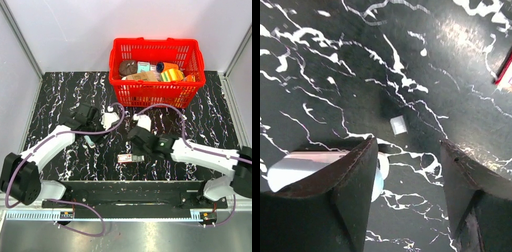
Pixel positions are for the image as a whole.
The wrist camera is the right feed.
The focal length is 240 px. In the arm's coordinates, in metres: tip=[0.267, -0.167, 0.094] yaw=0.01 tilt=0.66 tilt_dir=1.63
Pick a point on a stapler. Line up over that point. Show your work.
Stapler: pixel (305, 169)
Where the gripper would land: (412, 113)
Gap right in the picture: about -0.090 m
Gap up in the picture: about -0.043 m
Picture right, in the arm's axes = (cos(yaw), sin(yaw)) = (cos(0.01), sin(0.01)) = (1.000, 0.010)
Picture up, in the arm's axes = (-sin(yaw), cos(yaw)) = (-0.010, 1.000)
Move = gap right * picture right + gap up * picture up = -0.090 * (1.000, 0.010) + (-0.043) * (-0.010, 1.000) = (-0.090, -0.044) m
New position = tip + move = (0.267, -0.167) + (-0.090, -0.044) = (0.177, -0.211) m
Length of the move = sqrt((-0.090)^2 + (-0.044)^2) = 0.100 m
Lined up before moving (within 0.02 m)? 0.100 >= 0.02, so no
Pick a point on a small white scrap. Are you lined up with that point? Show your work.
Small white scrap: pixel (398, 124)
Where the gripper would land: (412, 113)
Gap right in the picture: about -0.013 m
Gap up in the picture: about -0.011 m
Picture right, in the arm's axes = (cos(yaw), sin(yaw)) = (cos(0.01), sin(0.01)) = (1.000, 0.010)
Picture up, in the arm's axes = (-sin(yaw), cos(yaw)) = (-0.010, 1.000)
Move = gap right * picture right + gap up * picture up = -0.013 * (1.000, 0.010) + (-0.011) * (-0.010, 1.000) = (-0.013, -0.011) m
New position = tip + move = (0.267, -0.167) + (-0.013, -0.011) = (0.254, -0.178) m
Length of the move = sqrt((-0.013)^2 + (-0.011)^2) = 0.017 m
Lined up (within 0.02 m)? 0.017 < 0.02, so yes
